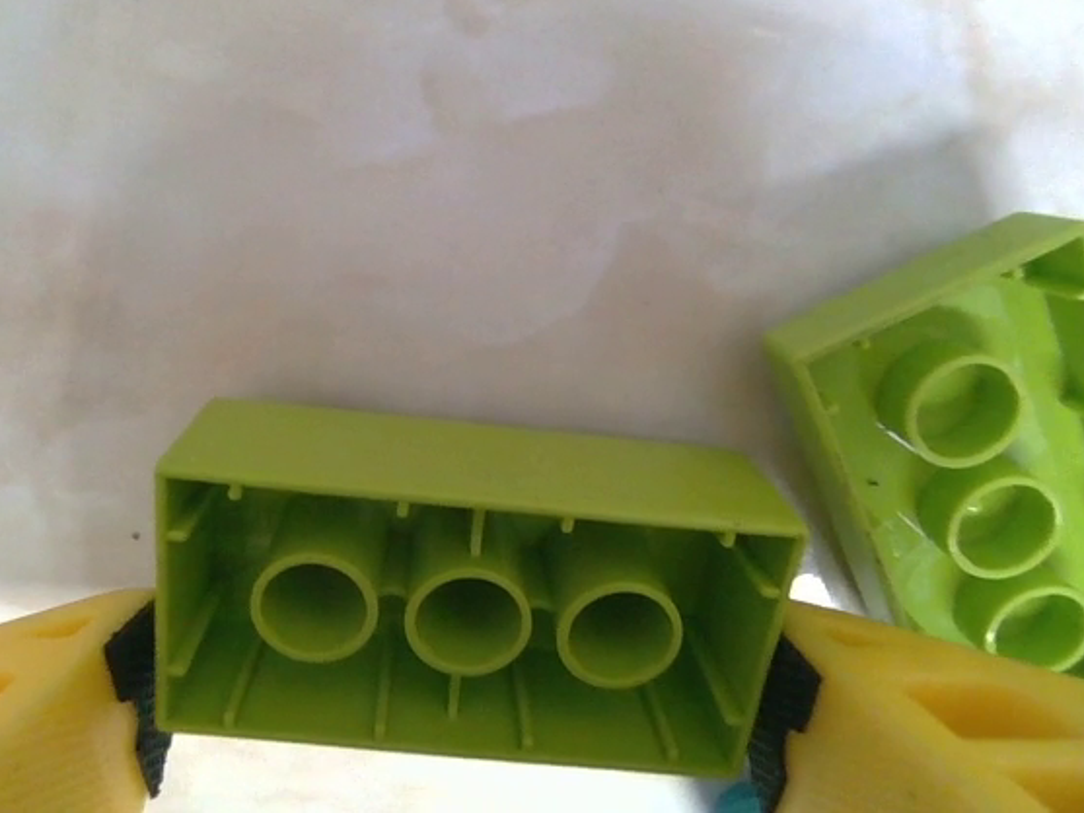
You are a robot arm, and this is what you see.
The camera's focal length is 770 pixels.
Could you tell me whether the lime green lego near (382, 580) would fit into a gap 1.7 centimetres wide? Format: JSON -> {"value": false}
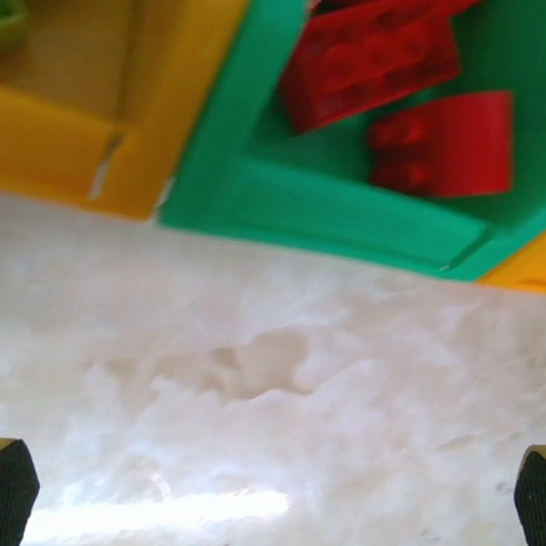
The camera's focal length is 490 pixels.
Could you tell me whether the red lego near (446, 148) would fit into a gap 7 centimetres wide? Format: JSON -> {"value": true}
